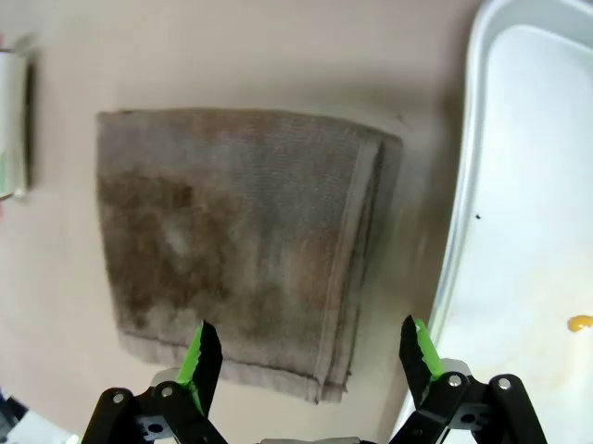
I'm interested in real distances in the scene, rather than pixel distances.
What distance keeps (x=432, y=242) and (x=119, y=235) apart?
176mm

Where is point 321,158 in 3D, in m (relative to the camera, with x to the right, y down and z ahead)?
(0.010, -0.030, 0.146)

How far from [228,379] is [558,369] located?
0.23 m

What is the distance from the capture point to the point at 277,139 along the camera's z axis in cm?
14.7

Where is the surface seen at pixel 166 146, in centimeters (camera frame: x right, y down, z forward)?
(-6.6, -4.1, 16.0)

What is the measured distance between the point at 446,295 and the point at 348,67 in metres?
0.12

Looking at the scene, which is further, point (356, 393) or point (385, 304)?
point (356, 393)

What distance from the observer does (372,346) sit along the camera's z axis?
188 millimetres

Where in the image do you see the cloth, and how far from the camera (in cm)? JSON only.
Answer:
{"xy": [242, 241], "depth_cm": 16.8}

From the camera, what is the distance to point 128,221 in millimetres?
180

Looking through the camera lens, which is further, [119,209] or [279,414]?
[279,414]

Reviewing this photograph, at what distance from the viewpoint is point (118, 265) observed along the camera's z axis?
0.19 metres

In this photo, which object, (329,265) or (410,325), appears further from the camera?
(329,265)

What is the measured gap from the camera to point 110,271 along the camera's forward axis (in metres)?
0.19

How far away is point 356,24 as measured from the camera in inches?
5.60

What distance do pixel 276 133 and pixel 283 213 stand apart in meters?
0.04

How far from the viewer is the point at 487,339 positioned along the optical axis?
17.1cm

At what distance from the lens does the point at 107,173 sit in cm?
17.2
